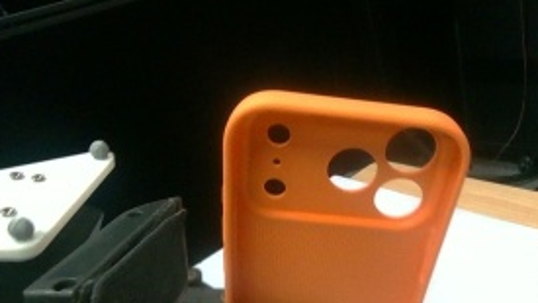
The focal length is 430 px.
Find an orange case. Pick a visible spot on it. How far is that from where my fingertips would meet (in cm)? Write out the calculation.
Where the fingertips would meet: pixel (357, 228), depth ≈ 11.2 cm
Orange case: pixel (329, 260), depth ≈ 15.9 cm
Forward = object depth - fingertip depth = 15.9 - 11.2 = 4.7 cm
Right of the fingertips ≈ -0.7 cm
Down from the fingertips ≈ 1.6 cm
Total distance = sqrt(forward^2 + right^2 + down^2) = sqrt(4.7^2 + (-0.7)^2 + 1.6^2) = 5.0 cm
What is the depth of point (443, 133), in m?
0.13
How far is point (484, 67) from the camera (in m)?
1.44
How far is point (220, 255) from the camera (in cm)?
56.3
